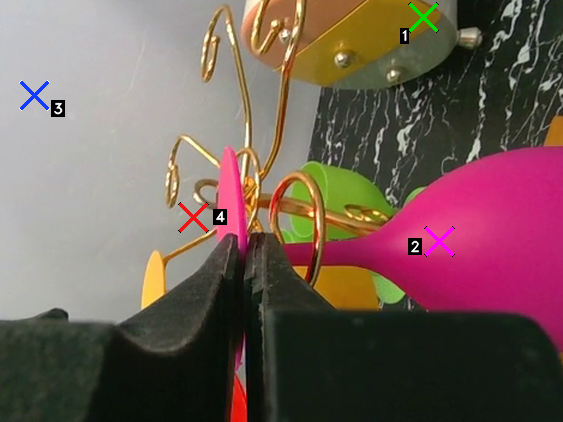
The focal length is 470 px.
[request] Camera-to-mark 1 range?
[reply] 46.1 cm
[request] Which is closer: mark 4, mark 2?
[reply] mark 2
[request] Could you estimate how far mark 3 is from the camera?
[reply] 69.6 cm
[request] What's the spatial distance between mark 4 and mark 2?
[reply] 70.5 cm
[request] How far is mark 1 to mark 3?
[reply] 56.6 cm
